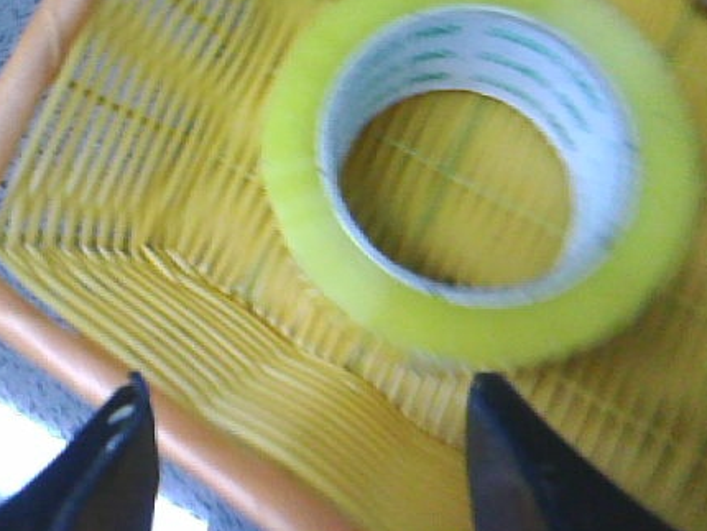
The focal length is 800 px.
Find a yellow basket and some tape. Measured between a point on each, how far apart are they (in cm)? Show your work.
Yellow basket: pixel (117, 125), depth ≈ 24.1 cm
Tape: pixel (512, 32), depth ≈ 22.6 cm
Difference in the image plane ≈ 11.7 cm
Depth difference = 24.1 - 22.6 = 1.5 cm
Distance = sqrt(difference in the image plane^2 + depth difference^2) = sqrt(11.7^2 + 1.5^2) = 11.8 cm
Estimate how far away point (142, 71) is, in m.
0.244
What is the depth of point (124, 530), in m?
0.095
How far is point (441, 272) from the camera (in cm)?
25.3
